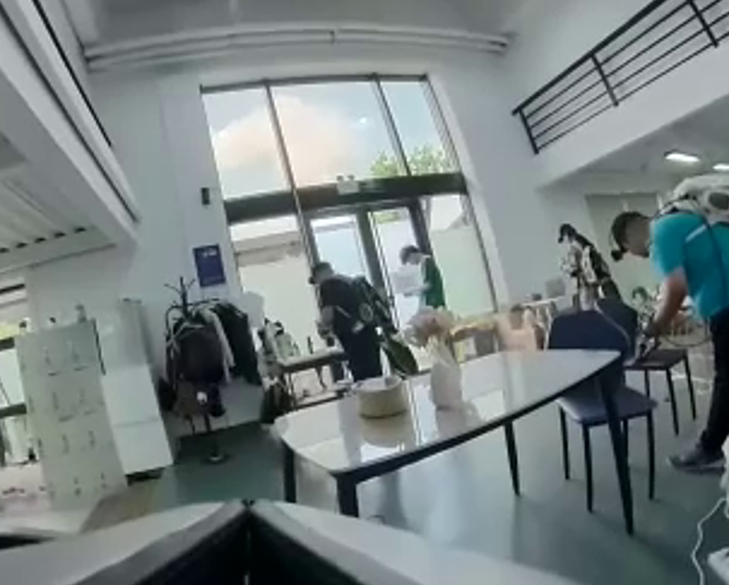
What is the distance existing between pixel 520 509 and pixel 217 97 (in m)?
5.430

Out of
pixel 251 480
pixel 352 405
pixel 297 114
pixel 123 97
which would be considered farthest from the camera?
pixel 297 114

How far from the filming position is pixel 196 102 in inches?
160.21

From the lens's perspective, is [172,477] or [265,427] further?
[265,427]

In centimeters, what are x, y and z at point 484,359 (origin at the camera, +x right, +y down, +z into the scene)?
(58.6, 31.4, 178.9)

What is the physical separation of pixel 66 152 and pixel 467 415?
243.9 cm

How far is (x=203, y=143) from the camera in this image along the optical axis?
4032mm

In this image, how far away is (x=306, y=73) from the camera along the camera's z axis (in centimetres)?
499.0

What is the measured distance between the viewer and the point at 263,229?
4.403 meters

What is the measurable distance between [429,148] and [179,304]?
448.5cm

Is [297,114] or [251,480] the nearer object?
[251,480]

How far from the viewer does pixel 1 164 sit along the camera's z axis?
1493 millimetres

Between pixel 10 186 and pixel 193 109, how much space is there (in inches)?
105.34

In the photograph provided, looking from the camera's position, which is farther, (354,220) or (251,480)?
(354,220)

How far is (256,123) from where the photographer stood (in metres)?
4.613

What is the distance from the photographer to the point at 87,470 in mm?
2644

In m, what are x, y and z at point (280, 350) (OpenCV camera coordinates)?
(-0.851, 0.599, 3.666)

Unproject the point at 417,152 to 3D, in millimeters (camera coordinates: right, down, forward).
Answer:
(871, -2129, 5655)

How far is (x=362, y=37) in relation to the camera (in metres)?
4.866

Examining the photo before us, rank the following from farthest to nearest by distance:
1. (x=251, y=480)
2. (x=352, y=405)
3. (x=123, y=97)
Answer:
(x=123, y=97) > (x=251, y=480) > (x=352, y=405)

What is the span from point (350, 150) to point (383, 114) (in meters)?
0.937

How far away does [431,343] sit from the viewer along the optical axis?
1.144m

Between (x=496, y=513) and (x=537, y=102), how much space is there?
6.089 metres
